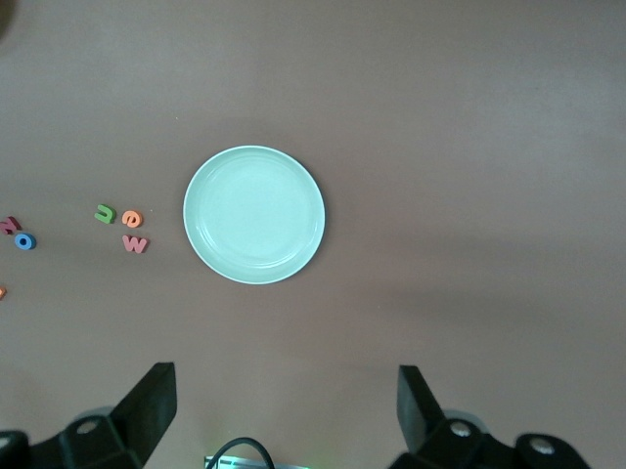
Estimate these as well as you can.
[INFO] the plate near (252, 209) L-R distance from jaws: 76 mm left
[INFO] the plate vertical offset from gripper line, gripper frame: 53 mm up
